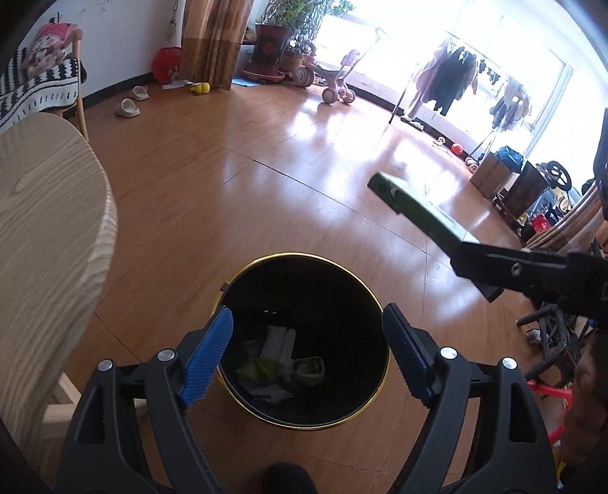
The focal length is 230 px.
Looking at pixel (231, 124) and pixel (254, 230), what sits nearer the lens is pixel (254, 230).
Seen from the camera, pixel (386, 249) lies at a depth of 80 centimeters.
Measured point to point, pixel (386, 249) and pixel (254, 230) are 46 centimeters apart.
